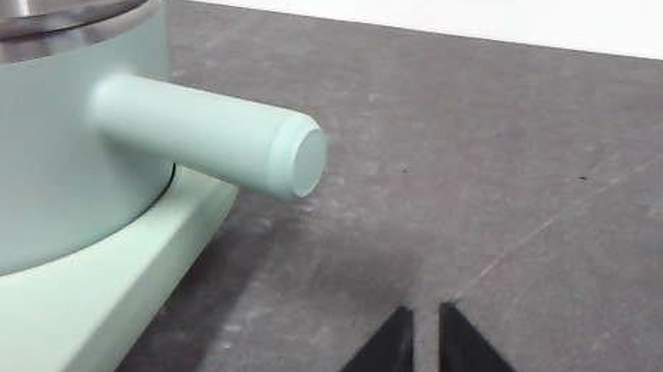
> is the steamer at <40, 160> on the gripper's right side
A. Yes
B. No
B.
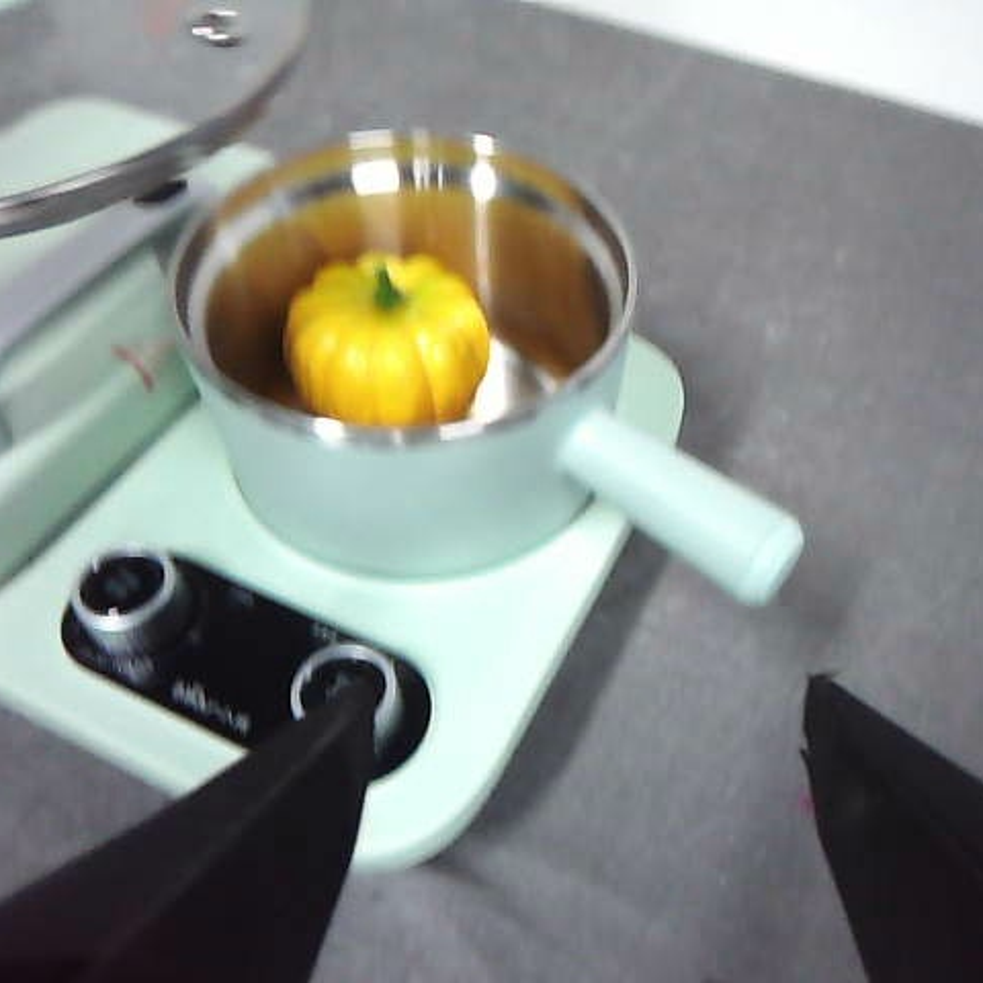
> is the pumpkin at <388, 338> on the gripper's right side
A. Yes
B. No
B.
